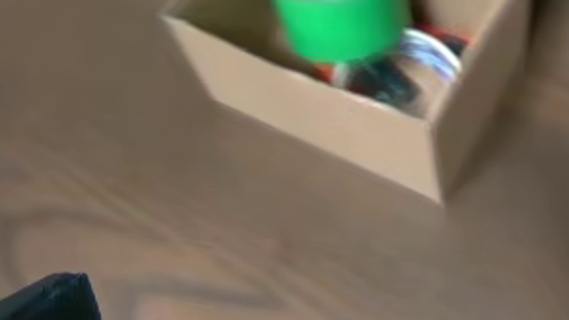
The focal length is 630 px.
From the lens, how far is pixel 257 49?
0.485 m

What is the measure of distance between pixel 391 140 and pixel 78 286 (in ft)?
0.890

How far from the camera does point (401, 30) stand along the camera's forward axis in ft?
1.357

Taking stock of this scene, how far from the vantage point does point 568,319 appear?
34.5cm

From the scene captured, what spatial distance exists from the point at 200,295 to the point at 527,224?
0.206 metres

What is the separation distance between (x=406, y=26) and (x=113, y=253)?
0.245m

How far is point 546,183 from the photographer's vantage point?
0.385 metres

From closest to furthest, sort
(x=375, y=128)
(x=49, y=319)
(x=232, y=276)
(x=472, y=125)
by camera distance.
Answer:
(x=49, y=319) < (x=375, y=128) < (x=472, y=125) < (x=232, y=276)

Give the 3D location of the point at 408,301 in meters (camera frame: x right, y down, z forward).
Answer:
(0.074, 0.083, 0.375)

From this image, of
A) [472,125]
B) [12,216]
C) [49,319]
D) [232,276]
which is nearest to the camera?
[49,319]

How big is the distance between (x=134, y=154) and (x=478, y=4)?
0.876ft

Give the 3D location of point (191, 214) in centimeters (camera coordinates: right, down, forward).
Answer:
(-5.9, 3.5, 44.3)

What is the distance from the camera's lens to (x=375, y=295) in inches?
15.04

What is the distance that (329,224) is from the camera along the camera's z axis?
41.3 cm

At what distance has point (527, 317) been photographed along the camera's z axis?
352mm

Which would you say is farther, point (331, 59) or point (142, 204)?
point (142, 204)

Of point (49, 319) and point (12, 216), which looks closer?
point (49, 319)

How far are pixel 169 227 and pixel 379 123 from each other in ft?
0.564

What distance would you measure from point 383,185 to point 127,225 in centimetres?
17.4

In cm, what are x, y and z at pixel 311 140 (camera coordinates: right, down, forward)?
(2.0, -1.4, 43.8)

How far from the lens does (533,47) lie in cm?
43.7

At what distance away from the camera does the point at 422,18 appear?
1.502 feet

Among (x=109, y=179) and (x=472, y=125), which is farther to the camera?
(x=109, y=179)
